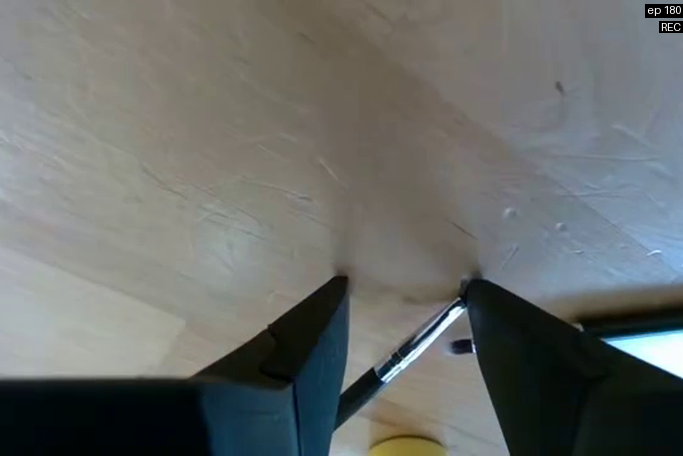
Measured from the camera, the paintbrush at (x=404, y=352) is twelve centimetres away.
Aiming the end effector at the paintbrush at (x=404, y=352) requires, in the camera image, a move down.
